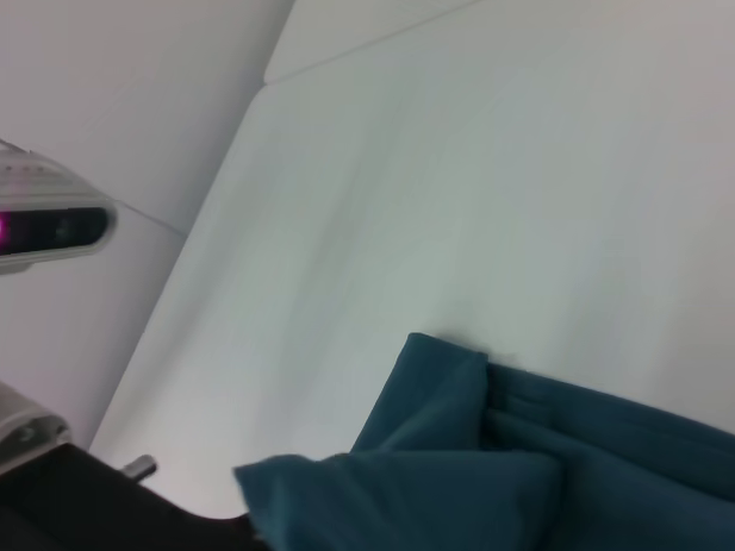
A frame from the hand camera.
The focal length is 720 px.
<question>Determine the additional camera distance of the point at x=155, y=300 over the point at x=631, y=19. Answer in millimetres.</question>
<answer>643 mm</answer>
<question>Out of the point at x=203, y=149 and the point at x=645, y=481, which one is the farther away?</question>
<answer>the point at x=203, y=149</answer>
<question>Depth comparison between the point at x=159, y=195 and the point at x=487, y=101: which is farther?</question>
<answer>the point at x=159, y=195</answer>
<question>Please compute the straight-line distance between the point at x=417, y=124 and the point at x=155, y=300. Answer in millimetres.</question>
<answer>626 mm</answer>
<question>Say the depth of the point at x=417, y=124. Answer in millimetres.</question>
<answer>573 mm</answer>
